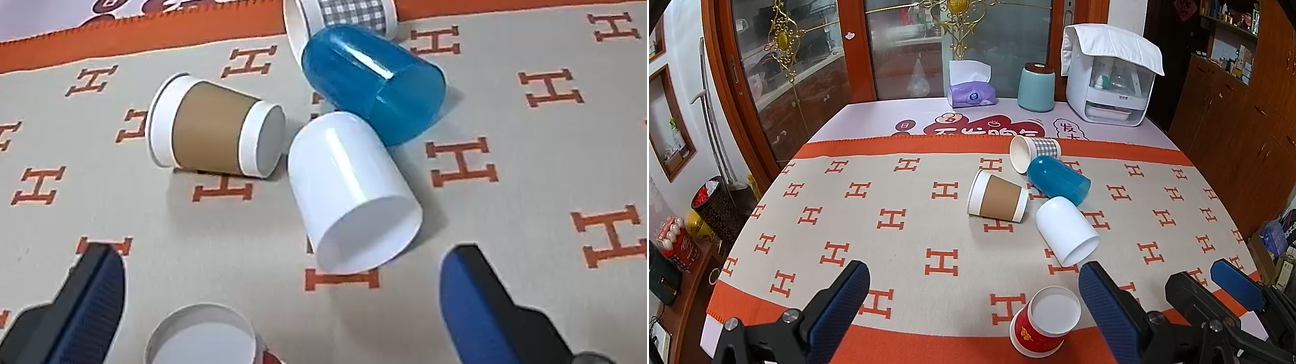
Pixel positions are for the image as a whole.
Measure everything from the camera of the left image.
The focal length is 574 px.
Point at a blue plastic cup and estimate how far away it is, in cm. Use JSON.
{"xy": [374, 81], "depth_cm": 38.4}
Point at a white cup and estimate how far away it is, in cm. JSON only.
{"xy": [355, 198], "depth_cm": 30.4}
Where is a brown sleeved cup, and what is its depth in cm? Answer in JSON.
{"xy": [220, 128], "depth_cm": 39.1}
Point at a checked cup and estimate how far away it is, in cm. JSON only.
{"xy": [341, 11], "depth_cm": 47.0}
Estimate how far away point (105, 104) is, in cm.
53.6
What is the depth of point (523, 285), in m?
0.30
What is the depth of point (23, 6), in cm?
79.1
